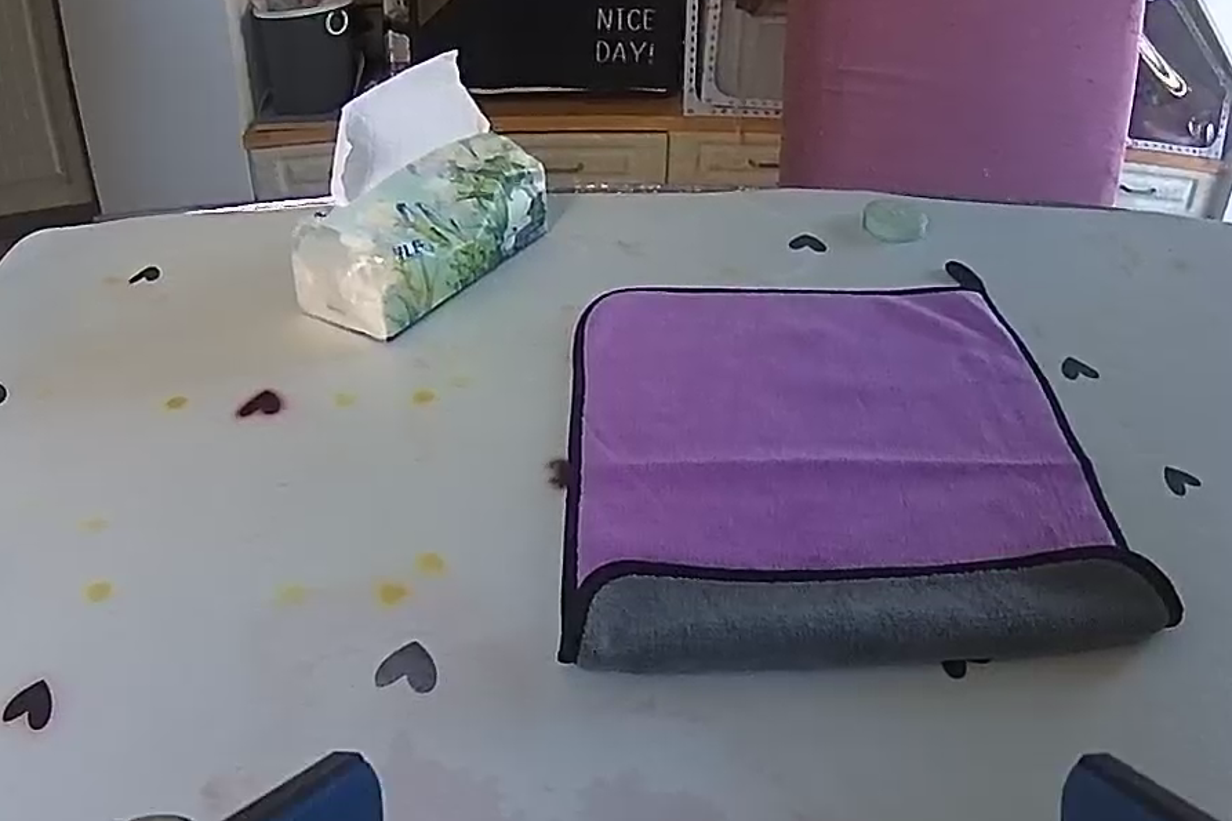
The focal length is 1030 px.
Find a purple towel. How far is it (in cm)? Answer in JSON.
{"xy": [821, 433], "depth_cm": 58.0}
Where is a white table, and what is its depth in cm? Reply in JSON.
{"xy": [173, 508], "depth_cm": 50.8}
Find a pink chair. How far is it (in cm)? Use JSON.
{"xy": [959, 68], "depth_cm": 190.1}
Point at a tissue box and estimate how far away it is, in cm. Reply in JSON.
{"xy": [415, 233], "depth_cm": 61.2}
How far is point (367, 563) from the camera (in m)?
0.49
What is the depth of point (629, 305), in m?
0.67
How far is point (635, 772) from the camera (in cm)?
41.7
